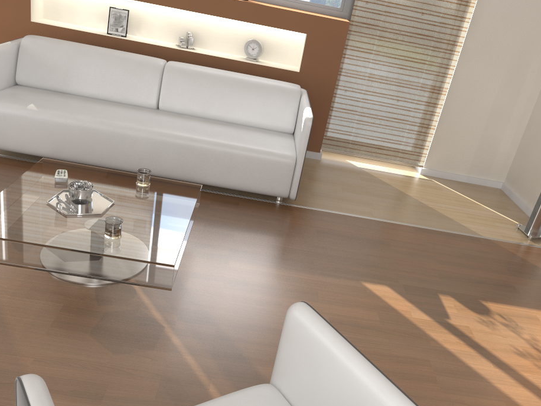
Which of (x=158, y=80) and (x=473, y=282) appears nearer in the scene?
(x=473, y=282)

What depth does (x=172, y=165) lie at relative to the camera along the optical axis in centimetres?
355

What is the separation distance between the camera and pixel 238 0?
4.25m

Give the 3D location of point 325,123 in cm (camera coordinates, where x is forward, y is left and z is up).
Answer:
(465, -48, 70)

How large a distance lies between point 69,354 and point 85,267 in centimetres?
36

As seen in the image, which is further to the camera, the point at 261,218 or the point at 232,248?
the point at 261,218

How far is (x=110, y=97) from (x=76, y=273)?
81.2 inches

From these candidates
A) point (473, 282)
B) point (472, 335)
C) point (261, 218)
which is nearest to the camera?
point (472, 335)

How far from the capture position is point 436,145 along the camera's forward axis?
482 centimetres

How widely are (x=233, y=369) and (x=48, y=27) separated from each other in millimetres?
3499

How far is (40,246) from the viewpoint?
2.16 meters

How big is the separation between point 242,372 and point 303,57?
3.02 m

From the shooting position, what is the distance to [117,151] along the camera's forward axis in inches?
138

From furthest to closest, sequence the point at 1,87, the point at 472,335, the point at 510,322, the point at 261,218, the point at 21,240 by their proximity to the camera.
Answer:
the point at 1,87, the point at 261,218, the point at 510,322, the point at 472,335, the point at 21,240

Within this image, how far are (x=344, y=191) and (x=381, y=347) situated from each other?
1893mm

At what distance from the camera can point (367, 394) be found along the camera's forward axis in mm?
1245

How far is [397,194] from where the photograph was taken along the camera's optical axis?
4.32 meters

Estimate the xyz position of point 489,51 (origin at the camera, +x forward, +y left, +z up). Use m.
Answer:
(4.48, -1.88, 1.29)

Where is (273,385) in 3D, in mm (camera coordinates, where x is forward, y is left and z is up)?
(1575, -10, -550)

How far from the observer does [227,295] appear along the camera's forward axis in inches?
102

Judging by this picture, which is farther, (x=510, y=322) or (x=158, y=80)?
(x=158, y=80)

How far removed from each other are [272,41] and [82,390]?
3.50 m

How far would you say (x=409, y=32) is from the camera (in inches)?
173
